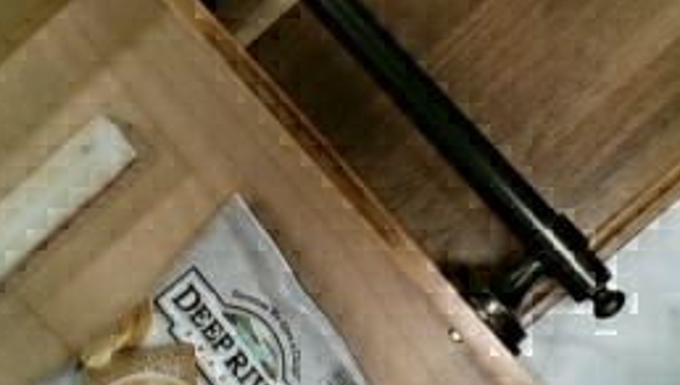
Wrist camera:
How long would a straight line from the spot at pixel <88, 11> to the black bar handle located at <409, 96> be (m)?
Looks like 0.201 meters.
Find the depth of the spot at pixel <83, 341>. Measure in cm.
Maybe 45.0 centimeters.
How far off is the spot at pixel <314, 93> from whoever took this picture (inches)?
The spot at pixel <314, 93> sits about 17.9 inches away.
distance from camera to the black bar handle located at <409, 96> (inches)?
I'd say 14.9 inches.
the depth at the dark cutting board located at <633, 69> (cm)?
Close to 42.9 centimeters.
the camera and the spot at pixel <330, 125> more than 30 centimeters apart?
yep
